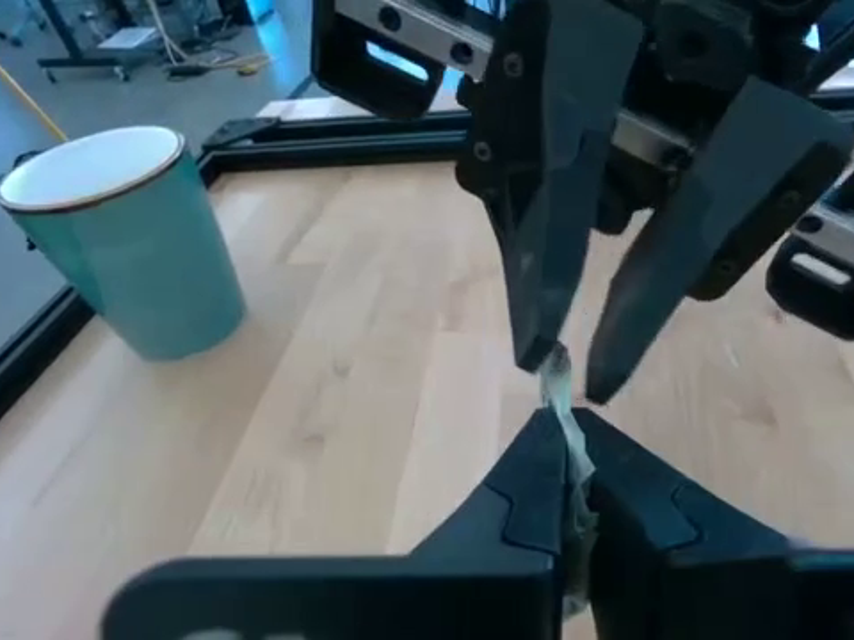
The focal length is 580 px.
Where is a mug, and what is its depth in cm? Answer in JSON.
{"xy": [102, 198], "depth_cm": 27.8}
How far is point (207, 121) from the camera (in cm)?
298.6
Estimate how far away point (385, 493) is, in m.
0.27
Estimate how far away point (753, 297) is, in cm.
35.2
